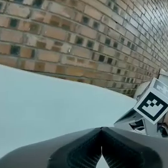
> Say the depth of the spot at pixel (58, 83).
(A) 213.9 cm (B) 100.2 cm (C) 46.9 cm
(C) 46.9 cm
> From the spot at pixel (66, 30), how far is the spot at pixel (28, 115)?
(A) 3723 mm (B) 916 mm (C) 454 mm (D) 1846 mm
(C) 454 mm
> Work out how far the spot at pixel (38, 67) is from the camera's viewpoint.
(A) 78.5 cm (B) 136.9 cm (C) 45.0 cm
(C) 45.0 cm
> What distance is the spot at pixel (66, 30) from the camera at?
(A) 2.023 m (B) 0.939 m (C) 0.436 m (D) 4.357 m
(C) 0.436 m
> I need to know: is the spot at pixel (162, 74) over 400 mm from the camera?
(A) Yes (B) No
(A) Yes
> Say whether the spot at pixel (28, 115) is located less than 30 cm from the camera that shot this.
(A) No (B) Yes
(A) No
